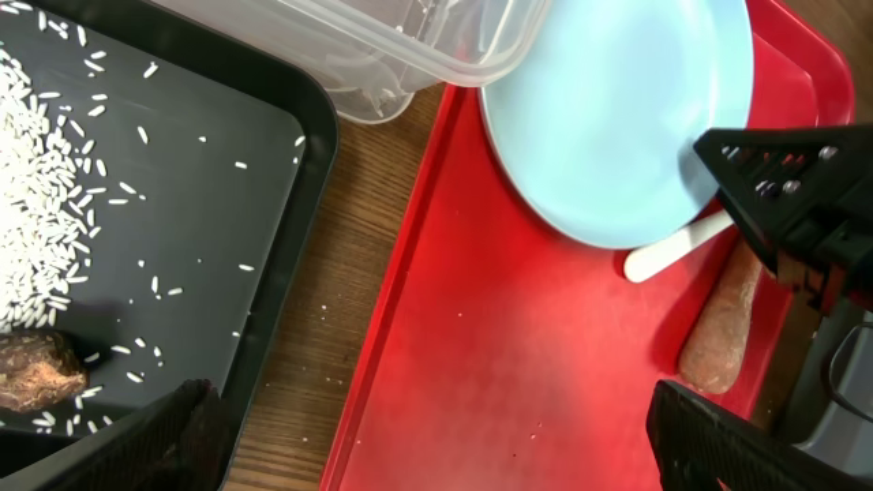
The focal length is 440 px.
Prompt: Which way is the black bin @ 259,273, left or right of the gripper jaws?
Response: It's left for the black bin @ 259,273.

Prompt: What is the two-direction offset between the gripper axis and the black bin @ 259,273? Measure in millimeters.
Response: Go 82 millimeters to the left and 29 millimeters down.

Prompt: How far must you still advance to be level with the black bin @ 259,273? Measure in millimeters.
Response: The black bin @ 259,273 is 108 millimeters ahead.

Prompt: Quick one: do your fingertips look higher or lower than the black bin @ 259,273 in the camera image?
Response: The fingertips are lower in the camera image.

